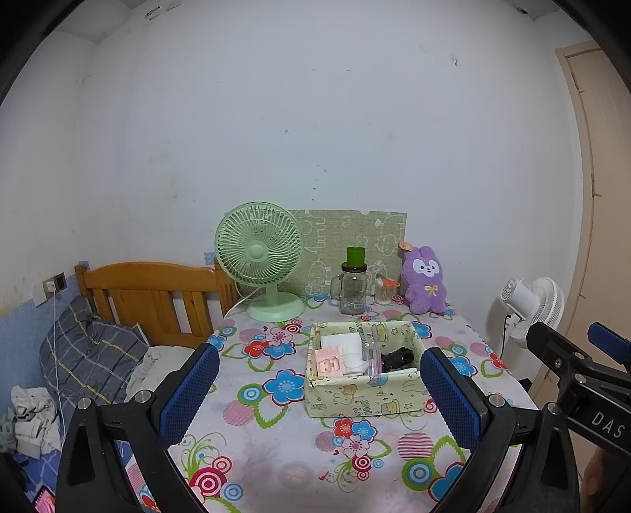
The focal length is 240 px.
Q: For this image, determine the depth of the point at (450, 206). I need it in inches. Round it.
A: 28 in
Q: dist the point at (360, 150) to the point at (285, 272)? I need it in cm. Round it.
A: 44 cm
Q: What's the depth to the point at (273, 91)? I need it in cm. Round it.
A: 61 cm
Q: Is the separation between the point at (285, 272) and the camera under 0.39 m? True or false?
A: false
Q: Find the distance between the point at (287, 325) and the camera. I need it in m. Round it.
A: 0.64 m
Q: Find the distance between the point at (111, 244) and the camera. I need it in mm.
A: 774 mm
